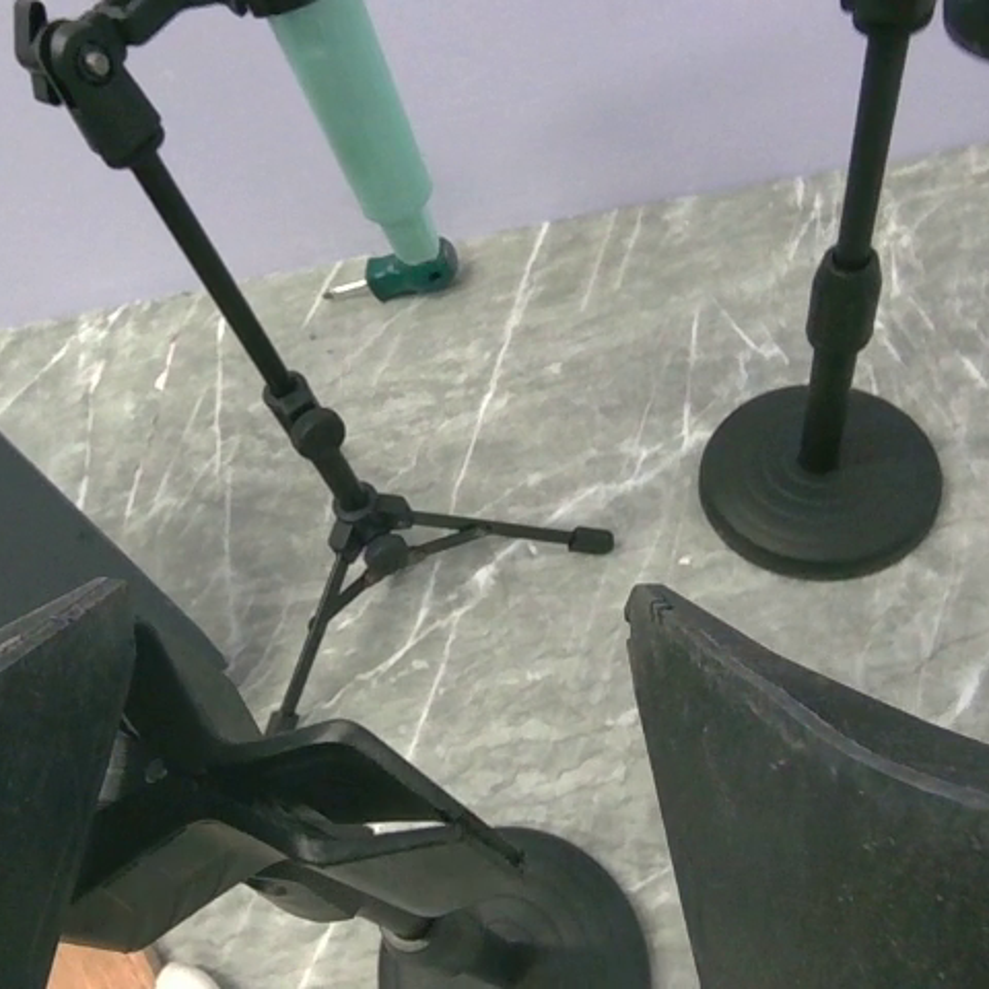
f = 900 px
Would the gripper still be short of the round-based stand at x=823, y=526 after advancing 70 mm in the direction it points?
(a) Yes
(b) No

a

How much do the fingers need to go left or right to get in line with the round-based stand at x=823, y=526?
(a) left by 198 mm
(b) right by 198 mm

b

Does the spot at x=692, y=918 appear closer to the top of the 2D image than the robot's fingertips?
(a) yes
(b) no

b

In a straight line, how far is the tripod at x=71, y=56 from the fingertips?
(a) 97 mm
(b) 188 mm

b

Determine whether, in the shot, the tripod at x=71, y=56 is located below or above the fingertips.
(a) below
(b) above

b

